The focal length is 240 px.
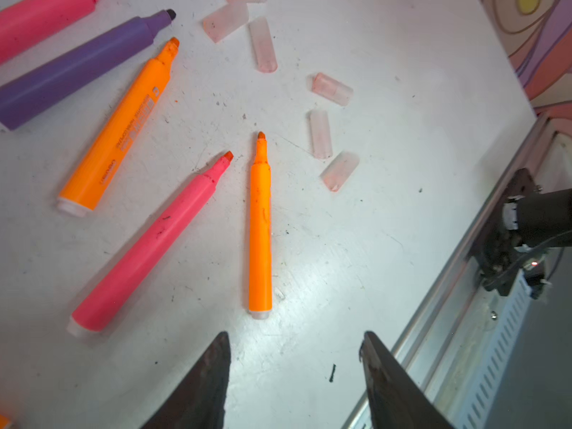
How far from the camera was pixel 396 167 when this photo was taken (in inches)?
9.65

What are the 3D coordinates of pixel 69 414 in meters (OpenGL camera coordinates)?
(-0.106, -0.091, -0.124)

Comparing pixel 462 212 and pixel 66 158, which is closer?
pixel 66 158

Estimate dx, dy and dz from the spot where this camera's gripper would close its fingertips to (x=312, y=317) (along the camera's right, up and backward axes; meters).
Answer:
(0.017, -0.024, -0.088)

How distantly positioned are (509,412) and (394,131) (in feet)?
1.02

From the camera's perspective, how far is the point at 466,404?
229mm

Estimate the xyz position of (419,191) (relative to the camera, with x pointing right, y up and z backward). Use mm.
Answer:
(146, 24, -255)

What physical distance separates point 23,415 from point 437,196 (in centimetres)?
34.5

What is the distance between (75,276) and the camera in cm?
13.3

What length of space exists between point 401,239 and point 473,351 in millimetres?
141

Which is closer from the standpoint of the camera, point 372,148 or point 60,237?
point 60,237

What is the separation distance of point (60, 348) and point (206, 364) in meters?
0.10

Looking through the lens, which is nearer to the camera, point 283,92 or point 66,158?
point 66,158

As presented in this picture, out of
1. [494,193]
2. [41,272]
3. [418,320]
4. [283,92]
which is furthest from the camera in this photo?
[494,193]

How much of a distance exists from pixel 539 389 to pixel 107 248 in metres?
0.47

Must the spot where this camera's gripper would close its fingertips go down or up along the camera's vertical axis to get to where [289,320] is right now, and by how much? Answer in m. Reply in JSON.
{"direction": "down", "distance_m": 0.022}

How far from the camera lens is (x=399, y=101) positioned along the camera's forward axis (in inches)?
10.42

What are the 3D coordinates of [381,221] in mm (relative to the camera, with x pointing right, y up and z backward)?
(92, -6, -225)

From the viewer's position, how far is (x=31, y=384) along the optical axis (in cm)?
12.1

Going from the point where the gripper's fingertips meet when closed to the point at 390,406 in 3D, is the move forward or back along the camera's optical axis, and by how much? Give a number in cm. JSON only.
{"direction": "back", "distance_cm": 2.4}

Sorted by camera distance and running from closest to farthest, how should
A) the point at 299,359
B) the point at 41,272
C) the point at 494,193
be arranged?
1. the point at 41,272
2. the point at 299,359
3. the point at 494,193

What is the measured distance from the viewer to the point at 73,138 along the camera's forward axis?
14.1 cm

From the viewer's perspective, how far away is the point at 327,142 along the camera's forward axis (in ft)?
0.68

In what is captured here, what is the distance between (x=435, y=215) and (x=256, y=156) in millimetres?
210

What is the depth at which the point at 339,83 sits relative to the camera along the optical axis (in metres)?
0.21

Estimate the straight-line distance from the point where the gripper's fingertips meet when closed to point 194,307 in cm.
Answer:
8.3

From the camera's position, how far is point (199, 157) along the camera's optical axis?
0.17m
